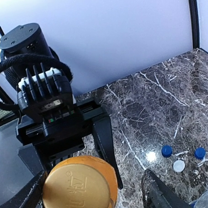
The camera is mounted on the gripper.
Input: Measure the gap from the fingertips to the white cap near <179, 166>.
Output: 35.2 cm
